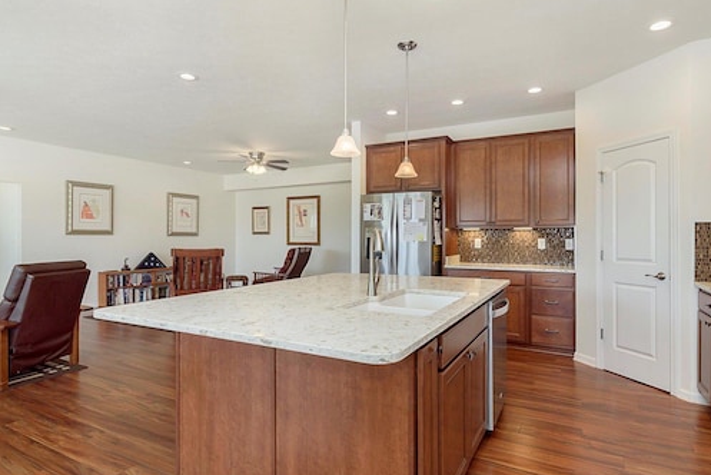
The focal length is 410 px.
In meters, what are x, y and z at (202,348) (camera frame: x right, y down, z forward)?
(-0.65, 0.47, 1.75)

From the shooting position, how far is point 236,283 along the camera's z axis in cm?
767

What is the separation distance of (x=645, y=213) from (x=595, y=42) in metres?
1.38

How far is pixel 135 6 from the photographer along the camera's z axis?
2339 mm

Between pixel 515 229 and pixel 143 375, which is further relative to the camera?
pixel 515 229

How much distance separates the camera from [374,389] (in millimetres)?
1424

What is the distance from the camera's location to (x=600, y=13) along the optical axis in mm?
2442

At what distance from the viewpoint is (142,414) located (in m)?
2.76

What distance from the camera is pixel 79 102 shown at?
404 cm

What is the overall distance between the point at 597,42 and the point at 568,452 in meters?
2.64

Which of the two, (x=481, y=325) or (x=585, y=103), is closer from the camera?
(x=481, y=325)

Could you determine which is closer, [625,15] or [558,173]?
[625,15]

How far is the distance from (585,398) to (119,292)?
635 centimetres

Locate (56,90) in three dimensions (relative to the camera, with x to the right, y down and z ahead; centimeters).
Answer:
(-275, -135, 371)

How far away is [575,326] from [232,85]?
3.91 m

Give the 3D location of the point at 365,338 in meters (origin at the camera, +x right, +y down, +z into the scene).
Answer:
(0.03, 0.33, 1.34)

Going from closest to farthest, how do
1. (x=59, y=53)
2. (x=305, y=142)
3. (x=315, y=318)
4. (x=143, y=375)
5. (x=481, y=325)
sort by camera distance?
(x=315, y=318), (x=481, y=325), (x=59, y=53), (x=143, y=375), (x=305, y=142)

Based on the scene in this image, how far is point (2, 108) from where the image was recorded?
4191 mm

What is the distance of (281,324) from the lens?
1550 mm

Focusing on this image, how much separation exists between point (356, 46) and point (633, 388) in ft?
10.8

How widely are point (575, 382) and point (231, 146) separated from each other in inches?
206

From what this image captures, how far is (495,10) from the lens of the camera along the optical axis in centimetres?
240

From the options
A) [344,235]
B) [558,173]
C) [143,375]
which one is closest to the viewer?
[143,375]
